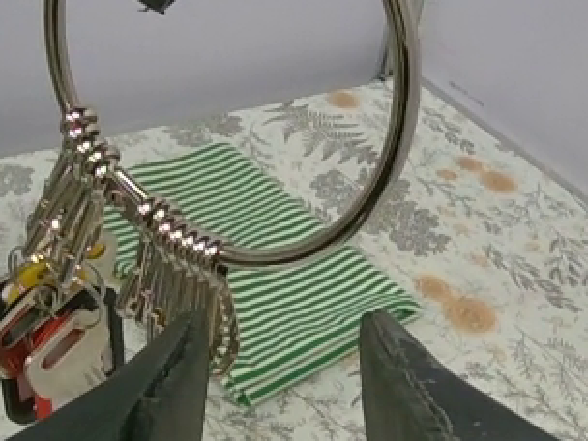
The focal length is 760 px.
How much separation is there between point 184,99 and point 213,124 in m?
0.090

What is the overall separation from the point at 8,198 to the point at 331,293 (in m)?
0.307

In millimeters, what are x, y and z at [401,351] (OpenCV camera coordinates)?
(17, 20, 117)

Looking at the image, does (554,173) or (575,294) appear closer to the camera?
(575,294)

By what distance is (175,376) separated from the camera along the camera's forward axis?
108 mm

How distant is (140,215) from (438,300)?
1.670ft

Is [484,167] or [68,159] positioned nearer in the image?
[68,159]

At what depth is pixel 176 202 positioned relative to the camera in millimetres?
690

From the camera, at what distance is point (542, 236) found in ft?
2.416

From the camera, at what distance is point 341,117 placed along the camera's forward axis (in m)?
0.876

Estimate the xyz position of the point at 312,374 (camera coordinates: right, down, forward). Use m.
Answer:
(0.014, 0.114, 0.560)

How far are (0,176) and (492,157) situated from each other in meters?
0.514

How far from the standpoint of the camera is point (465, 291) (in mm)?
658

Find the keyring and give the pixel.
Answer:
[403, 33]

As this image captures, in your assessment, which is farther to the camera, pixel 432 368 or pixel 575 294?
pixel 575 294

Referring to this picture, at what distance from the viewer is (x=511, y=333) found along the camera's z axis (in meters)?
0.622

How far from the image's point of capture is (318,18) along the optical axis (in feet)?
3.066

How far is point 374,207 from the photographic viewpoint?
0.134 metres
